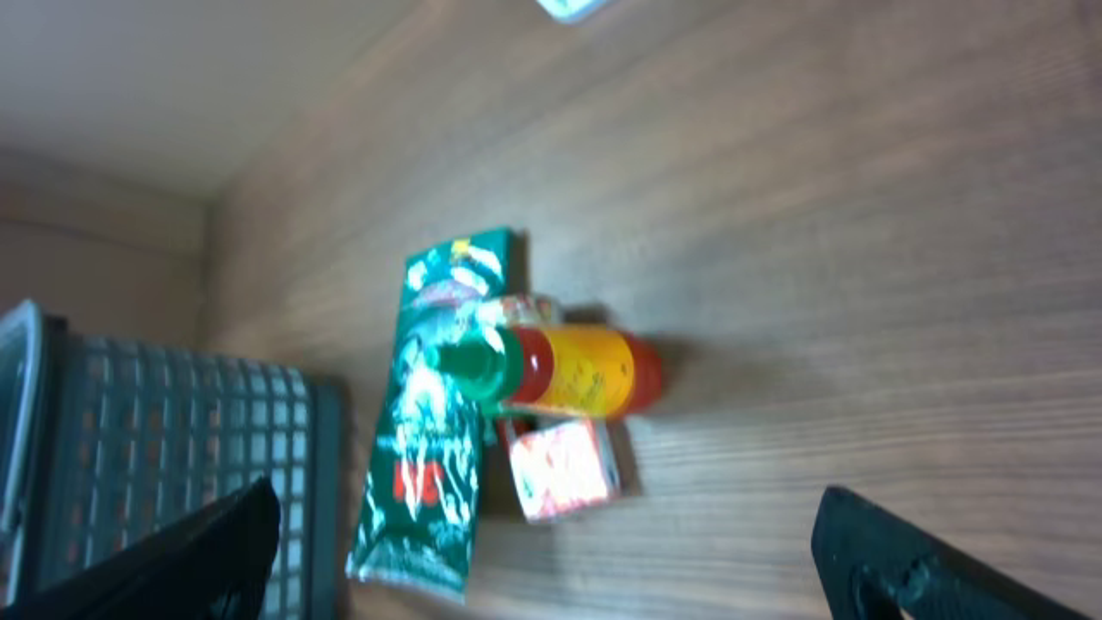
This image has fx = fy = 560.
Q: Tell me if the packet at [415, 527] is up or down from the green lid at [479, 360] in this photo. Answer in JSON.
A: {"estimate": "down"}
Q: To get the bottle at [563, 369] onto the packet at [415, 527], is the required image direction down or up? Answer in JSON.
A: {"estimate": "down"}
Q: When the packet at [415, 527] is moved over to the green lid at [479, 360], does it end up farther from the camera or closer to it? Answer in JSON.
A: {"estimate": "closer"}
Q: Compared with the packet at [415, 527], is the bottle at [563, 369] farther from the camera or closer to it? Answer in JSON.
A: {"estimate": "closer"}
